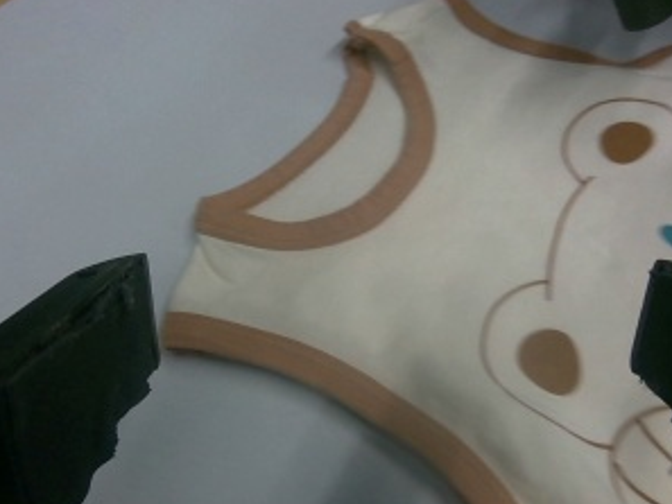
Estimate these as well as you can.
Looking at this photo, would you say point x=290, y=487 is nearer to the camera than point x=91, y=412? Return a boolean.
false
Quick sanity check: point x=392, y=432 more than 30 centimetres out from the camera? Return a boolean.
false
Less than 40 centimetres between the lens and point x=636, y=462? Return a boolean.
true
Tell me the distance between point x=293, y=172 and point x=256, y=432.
10.2 centimetres
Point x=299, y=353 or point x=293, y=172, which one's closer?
point x=299, y=353
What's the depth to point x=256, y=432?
15.1 centimetres
